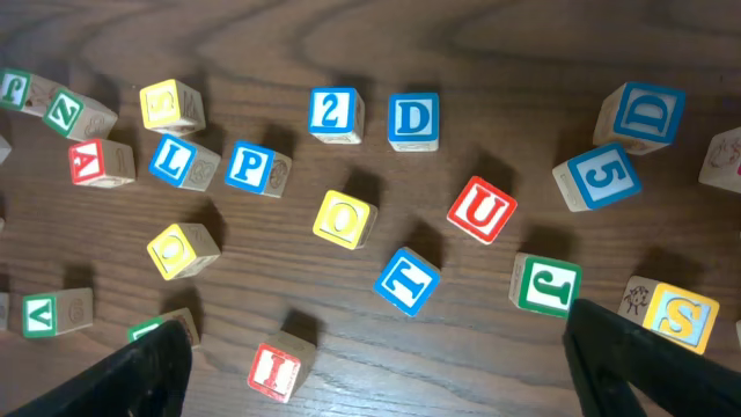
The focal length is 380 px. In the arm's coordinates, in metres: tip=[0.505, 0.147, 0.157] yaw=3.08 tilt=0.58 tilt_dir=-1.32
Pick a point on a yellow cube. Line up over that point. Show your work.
Yellow cube: pixel (345, 219)
Going straight down, the gripper lands at: (411, 292)
Gap right in the image ≈ -0.040 m
Gap up in the image ≈ 0.043 m
Image right, in the arm's axes = (cos(yaw), sin(yaw)) = (cos(3.08), sin(3.08)) = (-0.998, 0.062)
Image up, in the arm's axes = (-sin(yaw), cos(yaw)) = (-0.062, -0.998)
Move = gap right × image right + gap up × image up = -0.040 × (-0.998, 0.062) + 0.043 × (-0.062, -0.998) = (0.037, -0.045) m
New position = tip + move = (0.505, 0.147) + (0.037, -0.045) = (0.542, 0.102) m
Length of the move = √(0.037² + (-0.045)²) = 0.058 m
Lined up before moving (within 0.02 m)? 0.058 ≥ 0.02, so no
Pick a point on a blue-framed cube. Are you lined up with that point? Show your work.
Blue-framed cube: pixel (408, 283)
Going straight down, the gripper lands at: (411, 292)
Gap right in the image ≈ -0.001 m
Gap up in the image ≈ 0.005 m
Image right, in the arm's axes = (cos(yaw), sin(yaw)) = (cos(3.08), sin(3.08)) = (-0.998, 0.062)
Image up, in the arm's axes = (-sin(yaw), cos(yaw)) = (-0.062, -0.998)
Move = gap right × image right + gap up × image up = -0.001 × (-0.998, 0.062) + 0.005 × (-0.062, -0.998) = (0.001, -0.005) m
New position = tip + move = (0.505, 0.147) + (0.001, -0.005) = (0.506, 0.142) m
Length of the move = √(0.001² + (-0.005)²) = 0.005 m
Lined up (within 0.02 m)? 0.005 < 0.02, so yes
